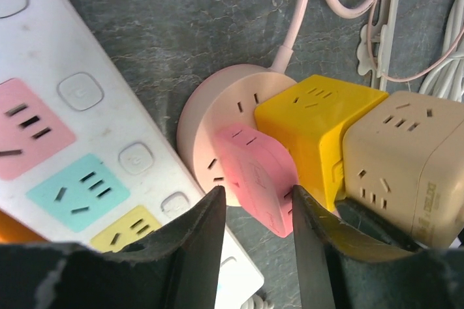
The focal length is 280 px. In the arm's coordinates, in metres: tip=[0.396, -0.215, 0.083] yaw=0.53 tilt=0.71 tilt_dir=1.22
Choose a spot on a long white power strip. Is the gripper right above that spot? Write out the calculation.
Long white power strip: at (84, 174)
Going straight down, the gripper lands at: (241, 179)
Error right in the image ≈ -0.073 m
Error up in the image ≈ 0.014 m
Image right, in the arm's axes = (cos(yaw), sin(yaw)) = (cos(0.53), sin(0.53)) = (0.863, 0.506)
Image up, in the arm's axes = (-sin(yaw), cos(yaw)) = (-0.506, 0.863)
Move = error right · image right + error up · image up = -0.073 · (0.863, 0.506) + 0.014 · (-0.506, 0.863) = (-0.070, -0.025) m
Goal = tip + move = (0.396, -0.215) + (-0.070, -0.025) = (0.326, -0.240) m
Distance to move = √((-0.070)² + (-0.025)²) = 0.074 m
Lined up (within 0.02 m)? 0.074 ≥ 0.02, so no
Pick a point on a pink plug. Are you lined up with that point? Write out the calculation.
Pink plug: at (257, 163)
Going straight down, the gripper lands at: (241, 179)
Error right in the image ≈ 0.002 m
Error up in the image ≈ 0.016 m
Image right, in the arm's axes = (cos(yaw), sin(yaw)) = (cos(0.53), sin(0.53)) = (0.863, 0.506)
Image up, in the arm's axes = (-sin(yaw), cos(yaw)) = (-0.506, 0.863)
Move = error right · image right + error up · image up = 0.002 · (0.863, 0.506) + 0.016 · (-0.506, 0.863) = (-0.006, 0.015) m
Goal = tip + move = (0.396, -0.215) + (-0.006, 0.015) = (0.390, -0.200) m
Distance to move = √((-0.006)² + 0.015²) = 0.016 m
Lined up (within 0.02 m)? 0.016 < 0.02, so yes
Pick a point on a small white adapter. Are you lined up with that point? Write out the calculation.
Small white adapter: at (424, 146)
Going straight down, the gripper lands at: (241, 179)
Error right in the image ≈ 0.053 m
Error up in the image ≈ 0.033 m
Image right, in the arm's axes = (cos(yaw), sin(yaw)) = (cos(0.53), sin(0.53)) = (0.863, 0.506)
Image up, in the arm's axes = (-sin(yaw), cos(yaw)) = (-0.506, 0.863)
Move = error right · image right + error up · image up = 0.053 · (0.863, 0.506) + 0.033 · (-0.506, 0.863) = (0.029, 0.055) m
Goal = tip + move = (0.396, -0.215) + (0.029, 0.055) = (0.425, -0.160) m
Distance to move = √(0.029² + 0.055²) = 0.062 m
Lined up (within 0.02 m)? 0.062 ≥ 0.02, so no
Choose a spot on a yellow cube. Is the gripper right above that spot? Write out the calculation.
Yellow cube: at (307, 117)
Going straight down, the gripper lands at: (241, 179)
Error right in the image ≈ 0.037 m
Error up in the image ≈ 0.034 m
Image right, in the arm's axes = (cos(yaw), sin(yaw)) = (cos(0.53), sin(0.53)) = (0.863, 0.506)
Image up, in the arm's axes = (-sin(yaw), cos(yaw)) = (-0.506, 0.863)
Move = error right · image right + error up · image up = 0.037 · (0.863, 0.506) + 0.034 · (-0.506, 0.863) = (0.015, 0.048) m
Goal = tip + move = (0.396, -0.215) + (0.015, 0.048) = (0.411, -0.167) m
Distance to move = √(0.015² + 0.048²) = 0.050 m
Lined up (within 0.02 m)? 0.050 ≥ 0.02, so no
